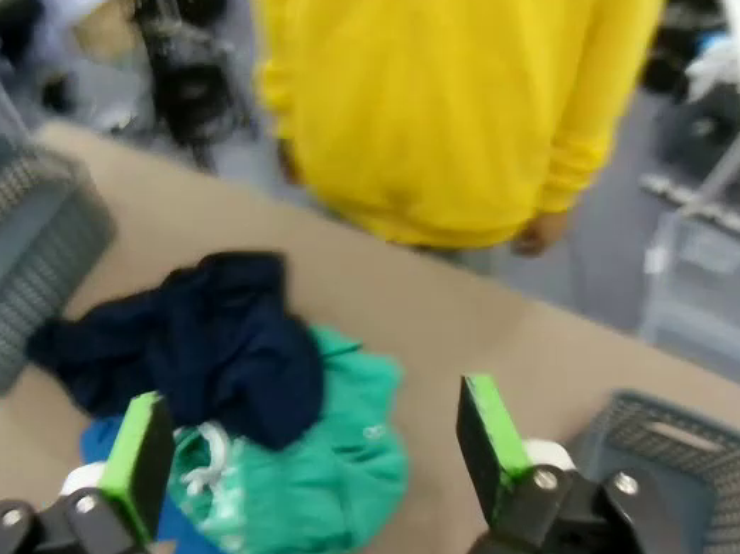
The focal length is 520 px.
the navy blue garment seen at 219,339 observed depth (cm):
46.4
